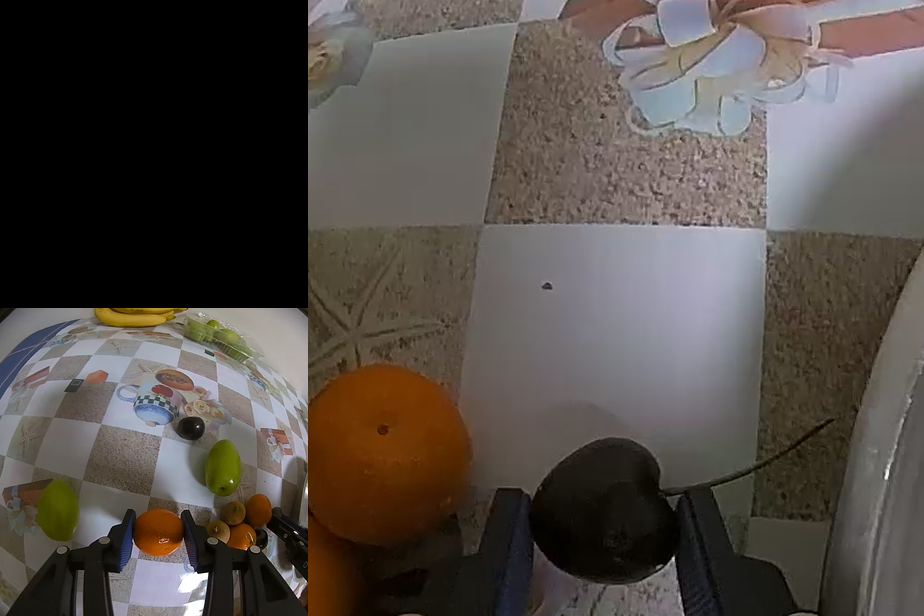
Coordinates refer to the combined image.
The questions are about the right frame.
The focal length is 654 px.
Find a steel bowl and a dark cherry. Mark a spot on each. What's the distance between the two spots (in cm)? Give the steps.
Steel bowl: at (919, 302), depth ≈ 9.8 cm
Dark cherry: at (605, 510), depth ≈ 11.7 cm
Offset in the image plane ≈ 6.3 cm
Depth offset = 11.7 − 9.8 = 1.9 cm
Straight-line distance = √(offset in the image plane² + depth offset²) = √(6.3² + 1.9²) = 6.6 cm
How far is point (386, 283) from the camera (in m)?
0.159
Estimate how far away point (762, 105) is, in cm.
14.6
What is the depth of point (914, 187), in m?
0.134
